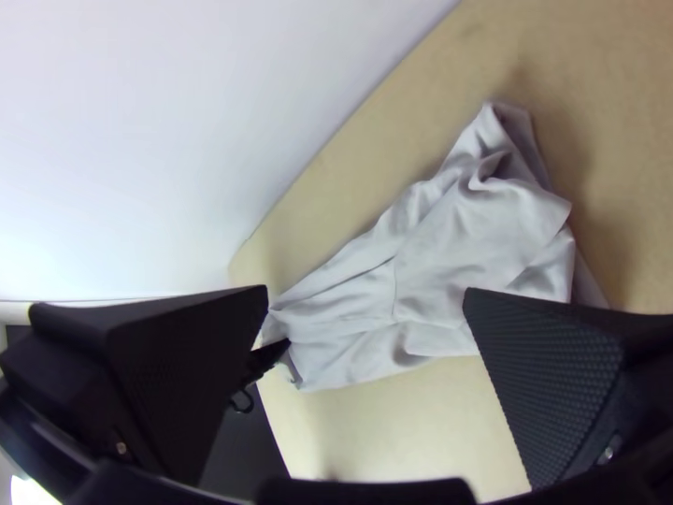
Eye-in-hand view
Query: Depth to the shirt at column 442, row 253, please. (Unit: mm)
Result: About 309 mm from the camera.
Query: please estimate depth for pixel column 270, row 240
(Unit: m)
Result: It's roughly 0.668 m from the lens.
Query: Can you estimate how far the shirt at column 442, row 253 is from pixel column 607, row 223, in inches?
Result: Roughly 6.5 in in a straight line.
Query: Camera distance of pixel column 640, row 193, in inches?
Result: The depth is 5.9 in.
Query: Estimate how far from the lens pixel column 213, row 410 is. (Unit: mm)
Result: 76 mm or so.
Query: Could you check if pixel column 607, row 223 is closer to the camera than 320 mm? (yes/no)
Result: Yes
